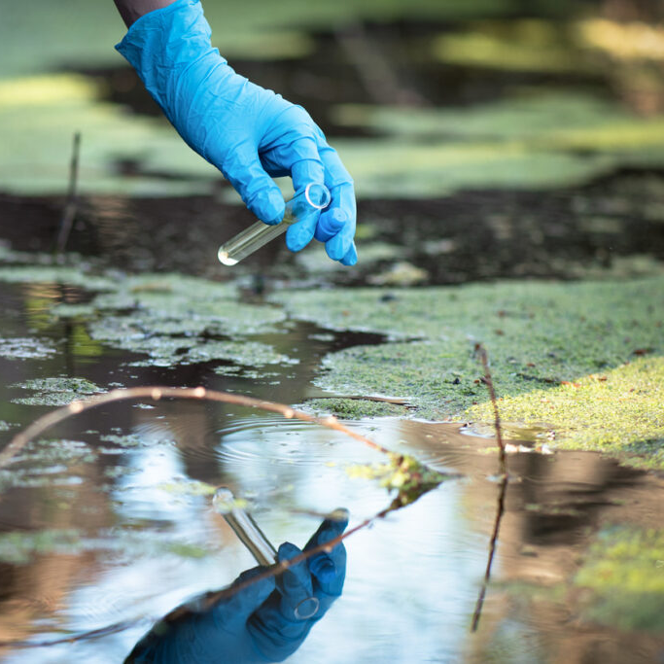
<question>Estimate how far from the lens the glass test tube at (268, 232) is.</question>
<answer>Looks like 122 cm.</answer>
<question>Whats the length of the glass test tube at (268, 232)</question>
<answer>My estimate is 10 cm.</answer>
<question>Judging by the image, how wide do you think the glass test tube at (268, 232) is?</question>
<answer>Approximately 2 cm.</answer>
